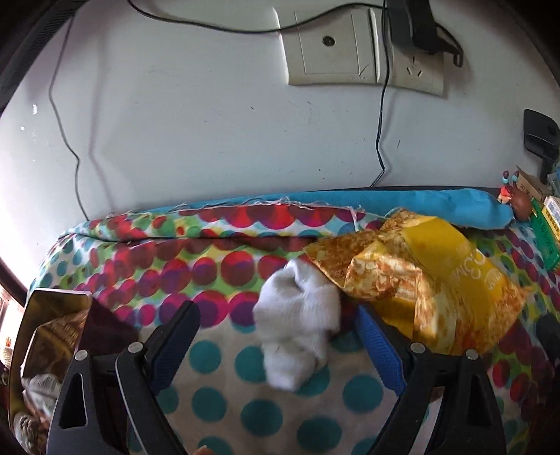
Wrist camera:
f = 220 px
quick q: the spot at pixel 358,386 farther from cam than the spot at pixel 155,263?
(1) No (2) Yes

1

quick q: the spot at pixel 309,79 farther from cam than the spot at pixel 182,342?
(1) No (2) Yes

2

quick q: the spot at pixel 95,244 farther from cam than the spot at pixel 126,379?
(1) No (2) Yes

2

